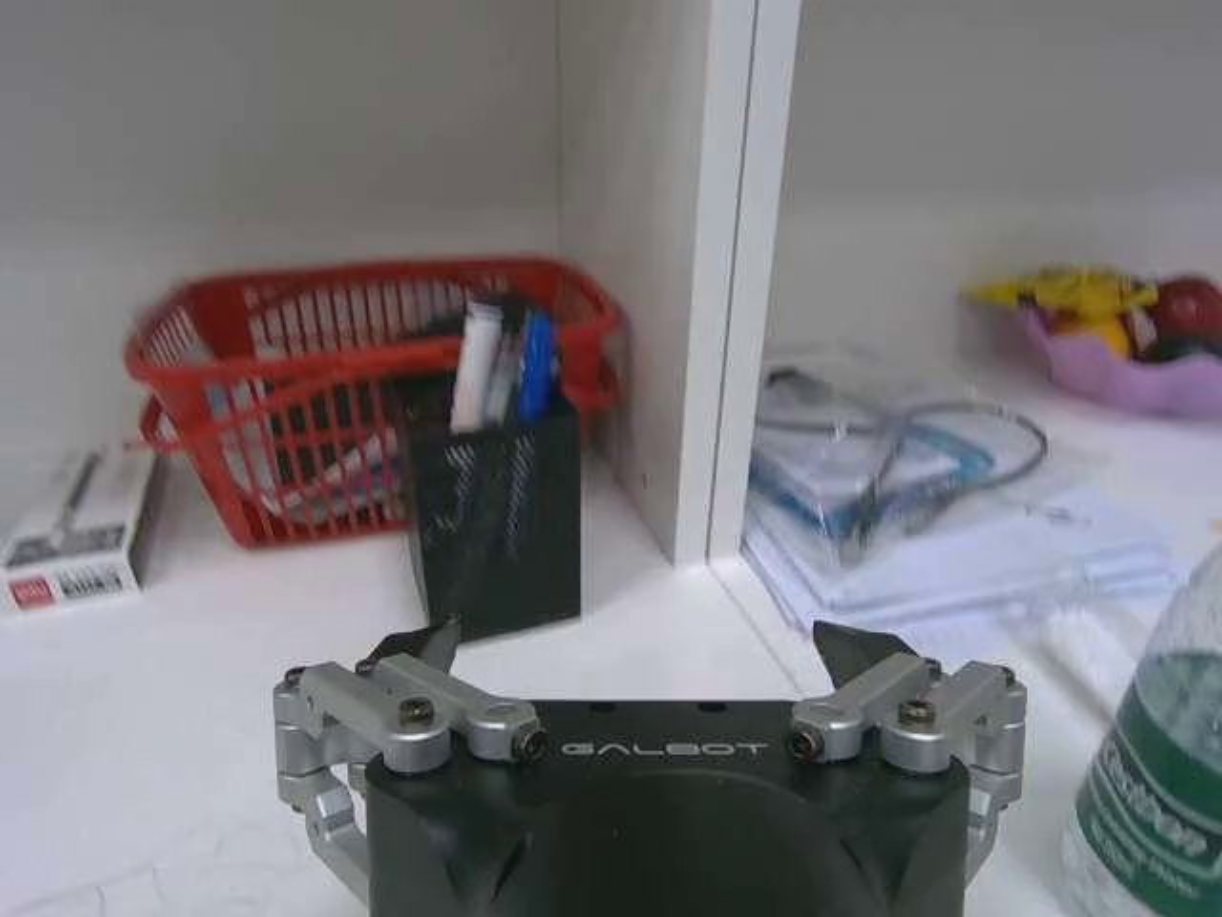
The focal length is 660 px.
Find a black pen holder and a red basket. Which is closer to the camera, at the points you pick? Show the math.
Black pen holder: pixel (493, 512), depth ≈ 28.0 cm
Red basket: pixel (270, 392), depth ≈ 31.9 cm
Compare the depths: 28.0 < 31.9
Closer: black pen holder
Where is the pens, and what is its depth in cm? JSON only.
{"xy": [501, 365], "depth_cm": 30.9}
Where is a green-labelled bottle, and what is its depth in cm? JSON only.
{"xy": [1159, 776], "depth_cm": 17.2}
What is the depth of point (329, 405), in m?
0.317
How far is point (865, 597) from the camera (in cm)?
31.4
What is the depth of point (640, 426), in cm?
37.4
